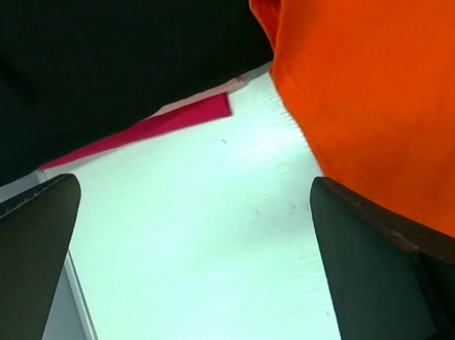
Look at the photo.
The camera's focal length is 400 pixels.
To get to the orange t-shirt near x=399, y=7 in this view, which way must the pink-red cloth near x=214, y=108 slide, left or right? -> right
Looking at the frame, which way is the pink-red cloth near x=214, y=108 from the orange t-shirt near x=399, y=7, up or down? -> down
